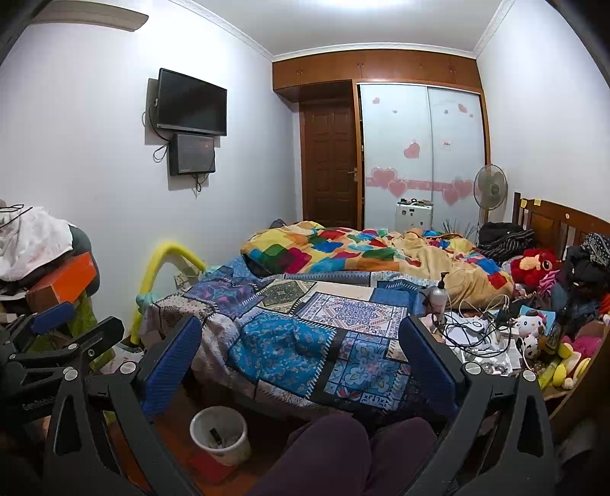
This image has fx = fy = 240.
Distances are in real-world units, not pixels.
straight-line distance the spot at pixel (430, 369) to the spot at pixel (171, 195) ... 5.4 ft
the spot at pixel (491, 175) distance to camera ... 4.9 ft
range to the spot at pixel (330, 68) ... 6.9 ft
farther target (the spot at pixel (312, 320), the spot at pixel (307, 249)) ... The spot at pixel (307, 249)
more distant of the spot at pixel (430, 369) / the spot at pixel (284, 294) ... The spot at pixel (284, 294)
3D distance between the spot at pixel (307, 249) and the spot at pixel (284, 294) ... 1.5 ft
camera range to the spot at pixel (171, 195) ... 4.5 ft
